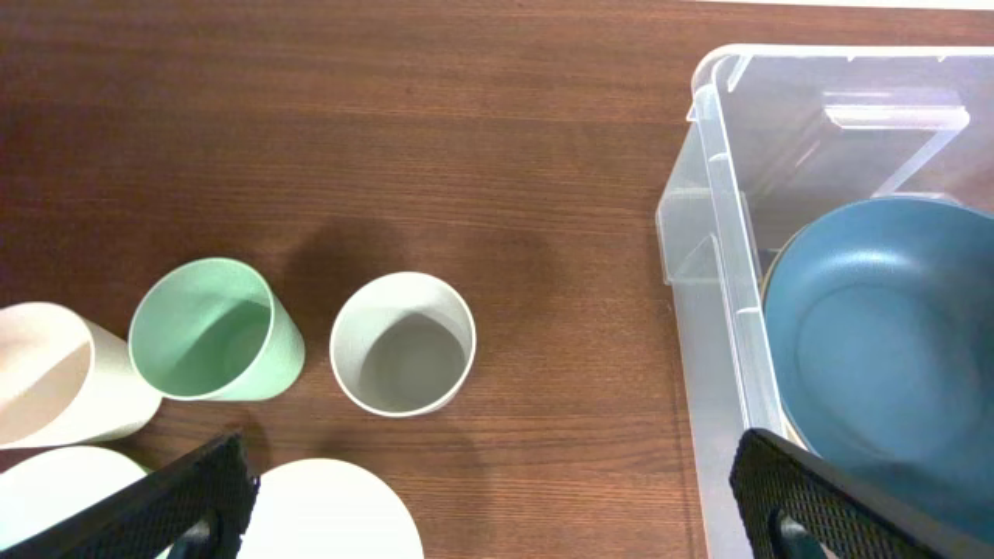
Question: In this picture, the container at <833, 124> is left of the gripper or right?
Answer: Right.

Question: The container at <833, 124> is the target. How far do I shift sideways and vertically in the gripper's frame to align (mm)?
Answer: Right by 204 millimeters / up by 23 millimeters.

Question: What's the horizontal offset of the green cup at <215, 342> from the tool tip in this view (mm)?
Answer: Left by 186 millimeters.

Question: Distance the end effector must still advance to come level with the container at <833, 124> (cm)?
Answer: 24.6 centimeters.

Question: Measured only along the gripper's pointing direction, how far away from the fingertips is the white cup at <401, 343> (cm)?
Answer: 22.4 centimeters.

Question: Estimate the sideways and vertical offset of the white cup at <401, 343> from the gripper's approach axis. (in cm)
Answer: Left by 6.8 centimeters / down by 12.1 centimeters.

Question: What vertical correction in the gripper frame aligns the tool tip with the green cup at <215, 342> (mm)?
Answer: Down by 109 millimeters.

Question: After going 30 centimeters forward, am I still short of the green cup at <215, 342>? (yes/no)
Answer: No.

